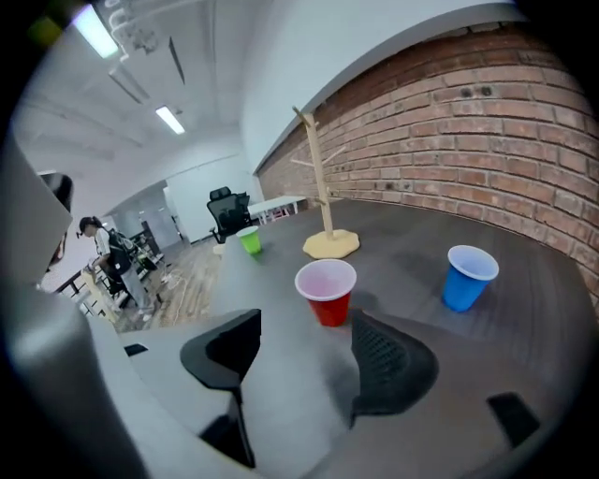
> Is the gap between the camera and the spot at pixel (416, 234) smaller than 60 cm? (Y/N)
Y
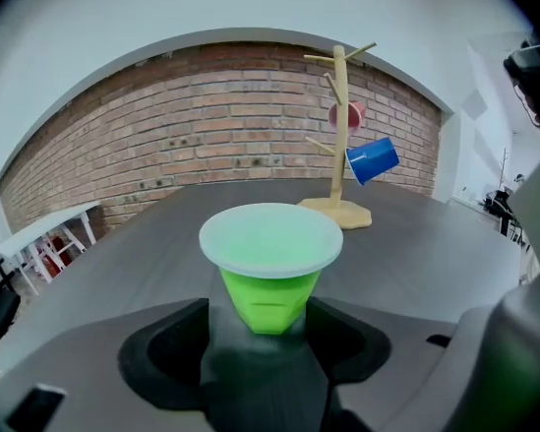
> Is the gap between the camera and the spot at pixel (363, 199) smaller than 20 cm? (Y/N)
N
